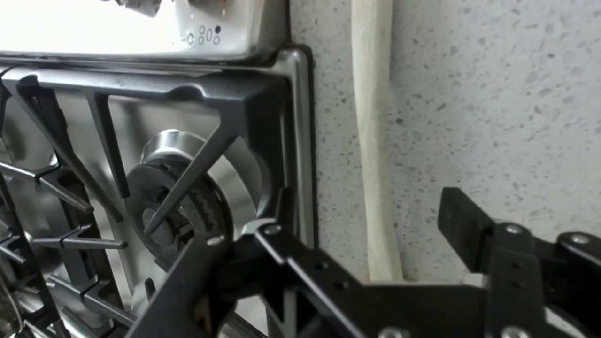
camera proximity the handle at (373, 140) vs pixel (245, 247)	Pixel (245, 247)
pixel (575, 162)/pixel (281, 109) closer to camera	Pixel (575, 162)
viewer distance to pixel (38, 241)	39.8 centimeters
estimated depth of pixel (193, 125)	30.5 centimeters
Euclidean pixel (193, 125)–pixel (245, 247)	21.1 centimeters
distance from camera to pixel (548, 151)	15.9 centimeters
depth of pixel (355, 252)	23.6 centimeters
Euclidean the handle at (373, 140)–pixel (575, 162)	9.3 centimeters
